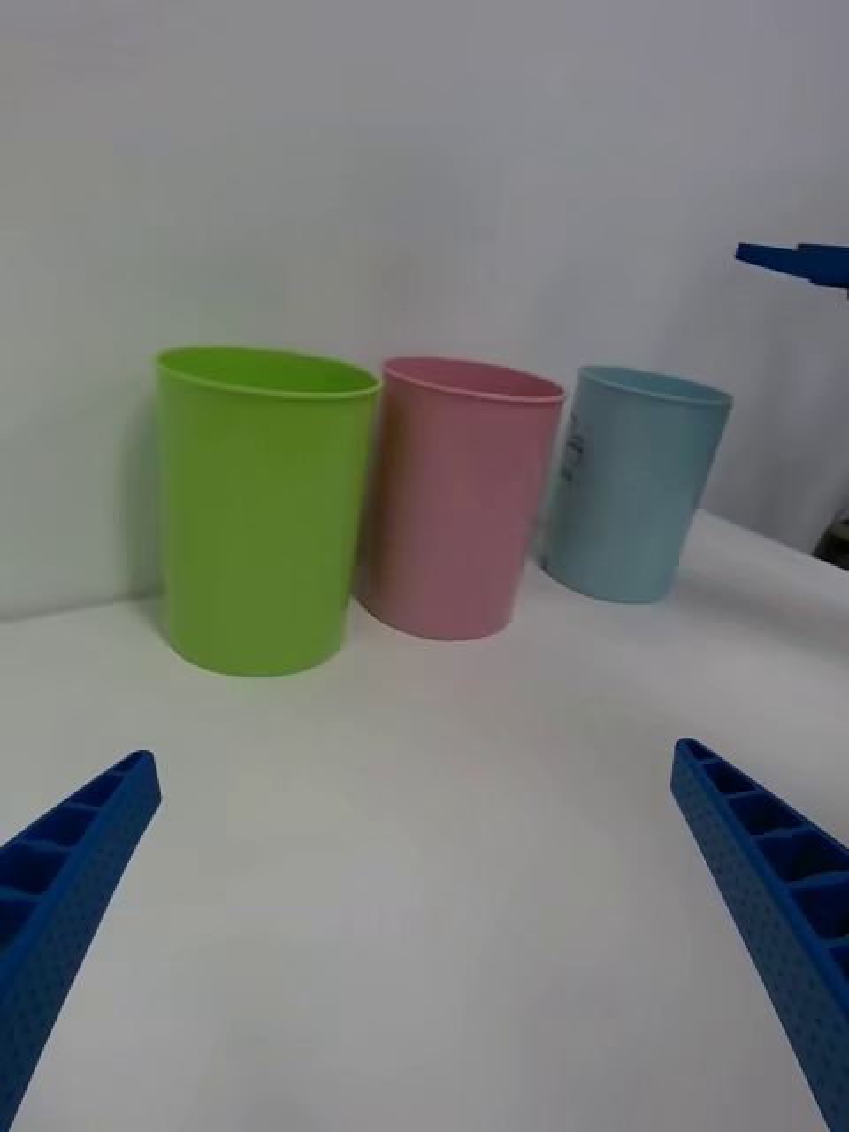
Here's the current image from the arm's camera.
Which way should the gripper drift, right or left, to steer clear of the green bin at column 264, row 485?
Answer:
Right
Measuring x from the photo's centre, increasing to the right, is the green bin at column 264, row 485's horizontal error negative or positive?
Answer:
Negative
